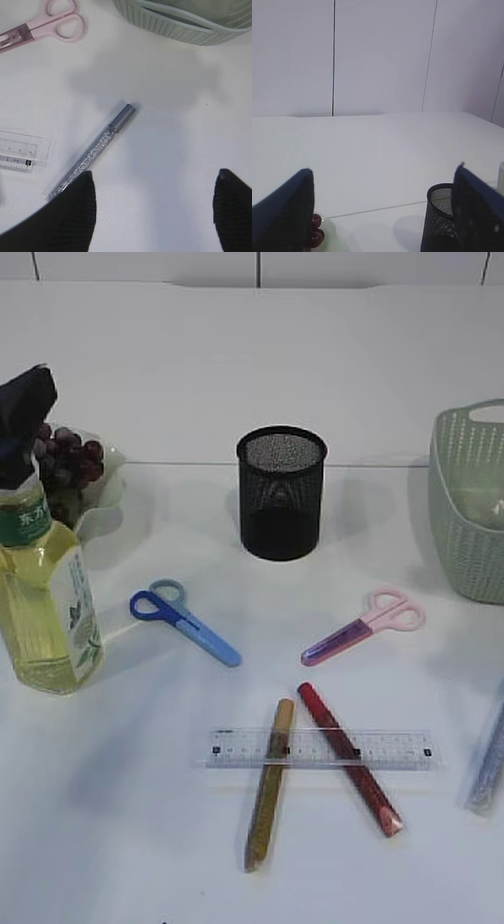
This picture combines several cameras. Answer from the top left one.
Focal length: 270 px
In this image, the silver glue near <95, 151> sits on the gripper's left.
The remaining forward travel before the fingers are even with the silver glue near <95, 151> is 0.145 meters.
